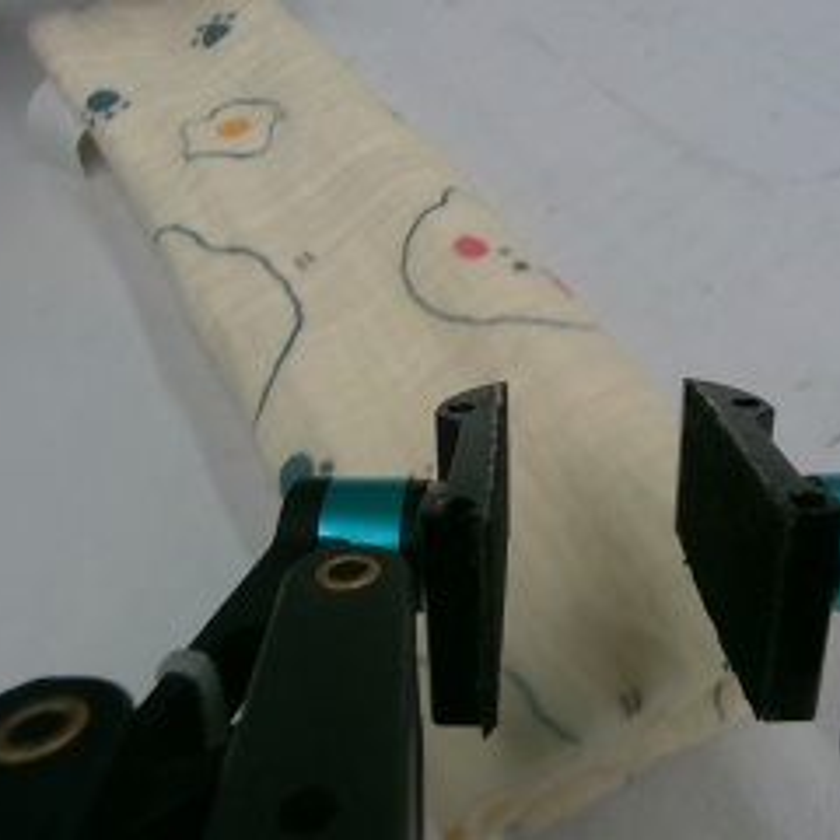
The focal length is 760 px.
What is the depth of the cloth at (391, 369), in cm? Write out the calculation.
Physical span ≈ 7.4 cm
Edges: (256, 439), (561, 282)
Span in the image = √((561 − 256)² + (439 − 282)²) = 343 px
Distance from the camera = focal length × physical span / span in the image = 760 × 7.4 / 343 = 16.4 cm
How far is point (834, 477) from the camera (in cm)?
8.0
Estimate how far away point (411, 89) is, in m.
0.250
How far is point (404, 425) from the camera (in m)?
0.149
